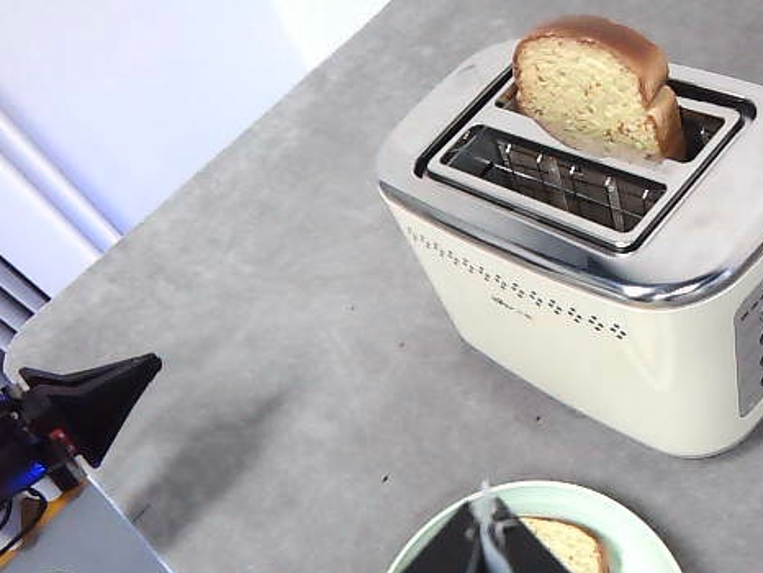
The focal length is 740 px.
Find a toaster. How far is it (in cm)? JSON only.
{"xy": [647, 290], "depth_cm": 34.7}
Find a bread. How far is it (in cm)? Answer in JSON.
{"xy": [590, 76], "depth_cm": 41.4}
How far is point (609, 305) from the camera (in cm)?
36.9
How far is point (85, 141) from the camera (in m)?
1.349
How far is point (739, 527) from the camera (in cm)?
45.3
